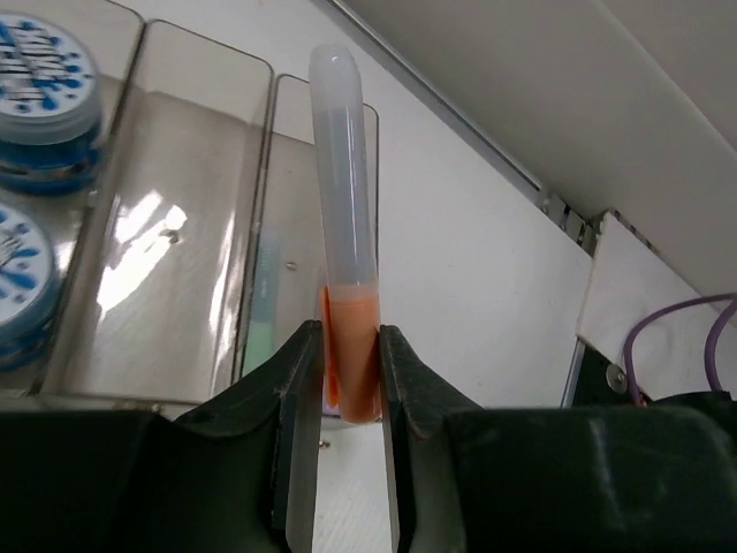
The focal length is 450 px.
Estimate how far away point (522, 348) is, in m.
0.404
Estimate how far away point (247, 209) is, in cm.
31.8
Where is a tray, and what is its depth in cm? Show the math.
Pixel: (146, 333)
Opposite edges: (132, 399), (231, 49)
Apparent span = √((231 - 132)² + (399 - 49)²) = 364 px
Physical span ≈ 22.1 cm
Depth = focal length · physical span / apparent span = 450 · 22.1 / 364 = 27.3 cm
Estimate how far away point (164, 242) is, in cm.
28.5
